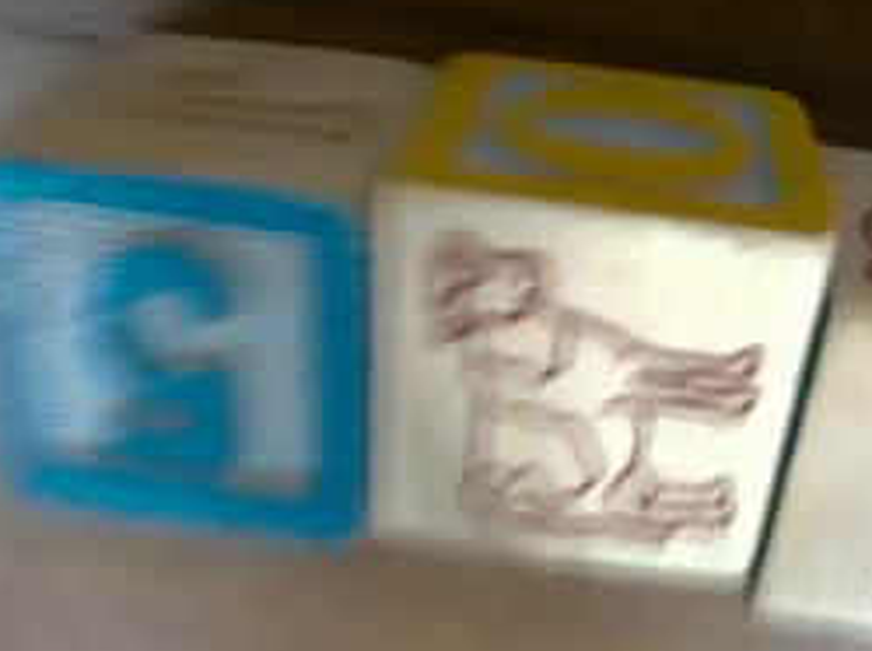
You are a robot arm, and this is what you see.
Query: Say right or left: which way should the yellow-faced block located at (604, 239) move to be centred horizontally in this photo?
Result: Left
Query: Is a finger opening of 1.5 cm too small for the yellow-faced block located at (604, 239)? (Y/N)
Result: Y
